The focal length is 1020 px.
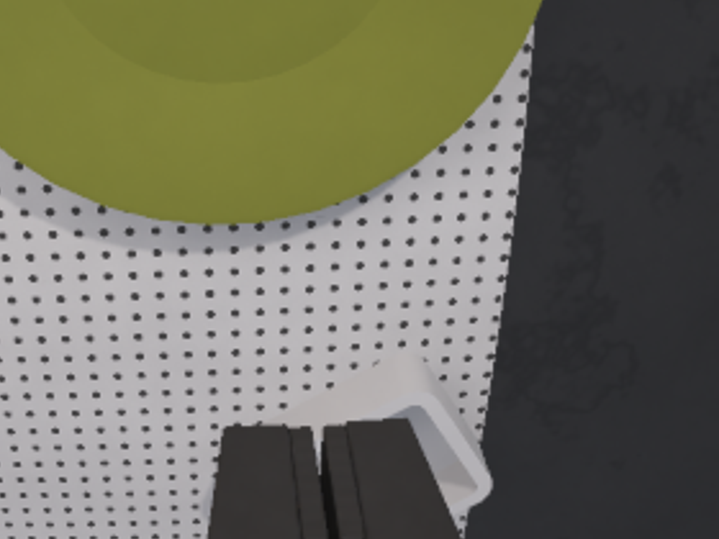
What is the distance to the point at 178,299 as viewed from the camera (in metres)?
0.383

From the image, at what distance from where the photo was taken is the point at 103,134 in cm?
32.8

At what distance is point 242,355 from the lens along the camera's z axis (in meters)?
0.401

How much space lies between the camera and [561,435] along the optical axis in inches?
17.85

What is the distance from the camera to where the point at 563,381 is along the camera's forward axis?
0.436 metres

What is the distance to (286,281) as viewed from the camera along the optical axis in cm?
38.6

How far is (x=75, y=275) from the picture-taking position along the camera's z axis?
371mm
